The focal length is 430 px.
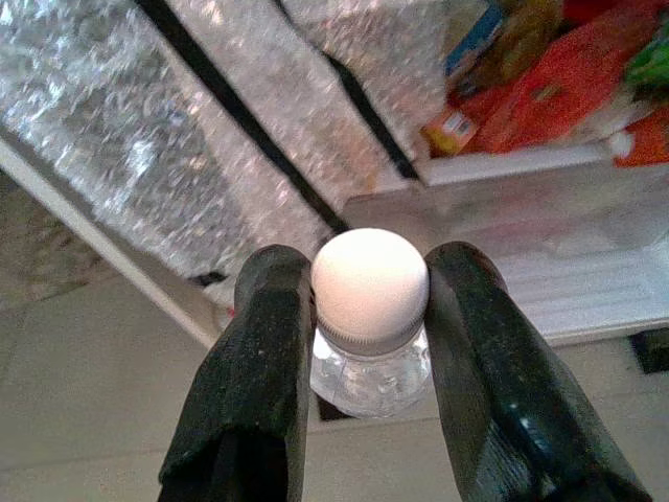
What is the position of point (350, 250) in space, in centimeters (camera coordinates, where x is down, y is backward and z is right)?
(0.0, -9.5, 0.3)

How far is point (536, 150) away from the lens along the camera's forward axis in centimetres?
43.7

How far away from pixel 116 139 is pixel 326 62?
0.106 meters

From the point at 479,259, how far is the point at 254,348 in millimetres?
47

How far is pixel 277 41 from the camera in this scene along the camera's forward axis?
0.657 ft

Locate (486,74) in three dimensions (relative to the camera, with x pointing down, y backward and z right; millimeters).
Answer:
(-186, -450, 157)

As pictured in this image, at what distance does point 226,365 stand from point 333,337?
3.4cm

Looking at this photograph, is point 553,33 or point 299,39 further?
point 553,33

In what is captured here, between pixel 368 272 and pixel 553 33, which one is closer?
pixel 368 272

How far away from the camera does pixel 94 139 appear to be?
0.587 feet

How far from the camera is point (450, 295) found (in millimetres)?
77

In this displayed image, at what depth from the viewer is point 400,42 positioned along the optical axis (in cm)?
29.1

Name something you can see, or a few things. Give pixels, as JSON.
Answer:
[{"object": "small clear bottle", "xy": [371, 377]}]

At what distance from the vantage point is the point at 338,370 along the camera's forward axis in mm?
112

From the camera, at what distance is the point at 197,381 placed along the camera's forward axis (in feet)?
0.205

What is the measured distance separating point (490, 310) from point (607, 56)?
1.435 feet

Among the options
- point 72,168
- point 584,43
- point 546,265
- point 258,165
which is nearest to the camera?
point 72,168

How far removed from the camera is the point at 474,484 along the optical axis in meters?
0.065
